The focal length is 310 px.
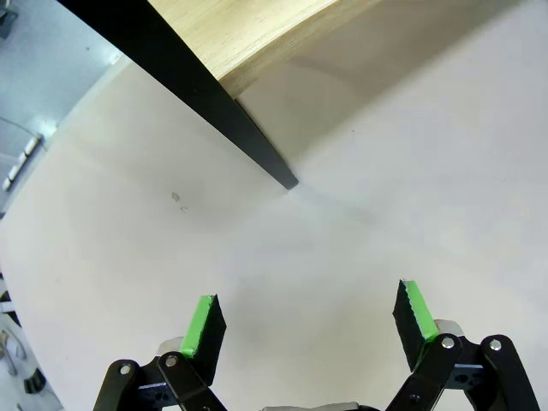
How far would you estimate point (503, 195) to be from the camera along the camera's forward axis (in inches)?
8.13

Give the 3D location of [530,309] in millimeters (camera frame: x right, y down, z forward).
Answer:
(219, 85, 192)

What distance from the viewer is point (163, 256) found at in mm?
258

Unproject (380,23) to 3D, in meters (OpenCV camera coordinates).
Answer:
(0.097, -0.171, 0.238)

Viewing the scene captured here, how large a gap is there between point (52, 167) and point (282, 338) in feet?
1.03

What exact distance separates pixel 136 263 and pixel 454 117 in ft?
1.00

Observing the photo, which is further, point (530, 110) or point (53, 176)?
point (53, 176)

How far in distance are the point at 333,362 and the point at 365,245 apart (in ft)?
0.32

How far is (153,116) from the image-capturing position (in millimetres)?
272

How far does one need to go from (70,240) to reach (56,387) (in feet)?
0.67

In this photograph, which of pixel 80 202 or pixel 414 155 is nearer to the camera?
pixel 414 155

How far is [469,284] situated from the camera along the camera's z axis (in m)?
0.21

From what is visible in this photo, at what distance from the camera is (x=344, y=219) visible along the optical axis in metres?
0.23

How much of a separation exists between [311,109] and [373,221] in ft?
0.34

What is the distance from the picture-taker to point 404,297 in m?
0.12

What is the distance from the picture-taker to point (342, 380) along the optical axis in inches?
8.68

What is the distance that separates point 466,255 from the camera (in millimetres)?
210

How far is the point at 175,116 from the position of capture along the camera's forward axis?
0.877 feet

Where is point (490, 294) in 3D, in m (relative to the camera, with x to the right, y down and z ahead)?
(0.173, 0.068, 0.202)

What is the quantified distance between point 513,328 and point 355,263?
0.16 m

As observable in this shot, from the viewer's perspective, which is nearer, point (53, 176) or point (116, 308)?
point (116, 308)
